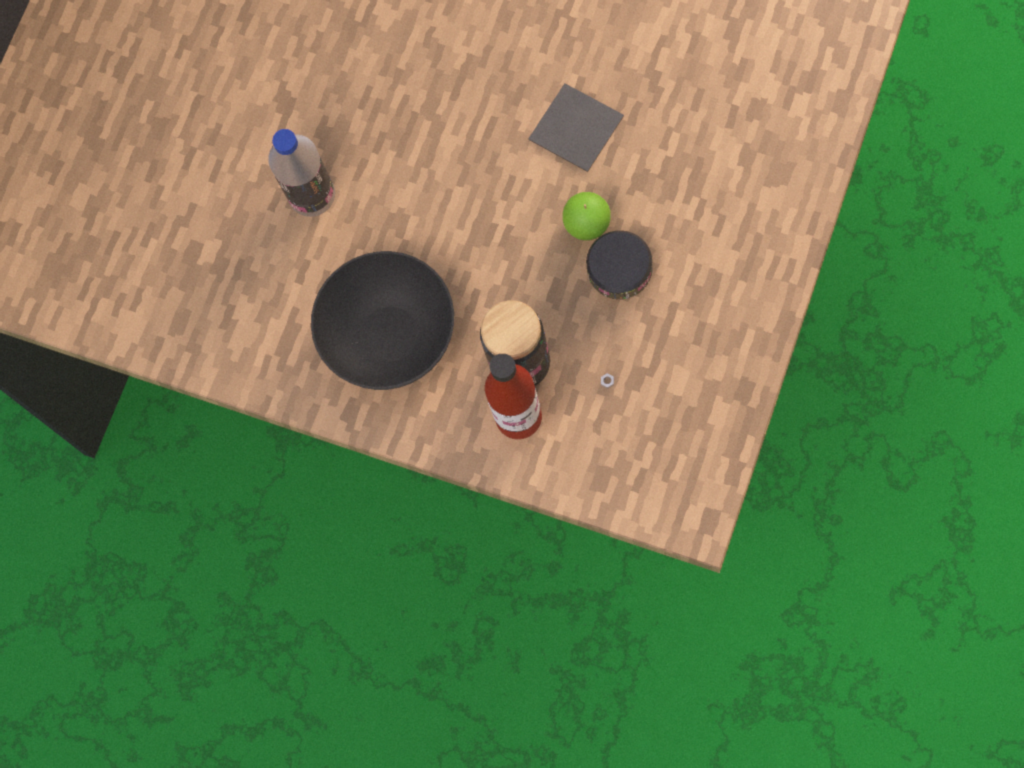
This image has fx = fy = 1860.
Quick check: how far is the jar at pixel x=516, y=337 from the bottle at pixel x=301, y=173?
Answer: ~0.36 m.
Does the gap between the lens and the spot at x=400, y=331 exceed 1 m? Return a boolean.
Answer: True
Estimate the distance between the camera and the bottle at pixel x=301, y=173.
Answer: ~2.35 m.
What's the distance from my viewpoint to the jar at pixel x=516, y=337?
Answer: ~2.26 m.
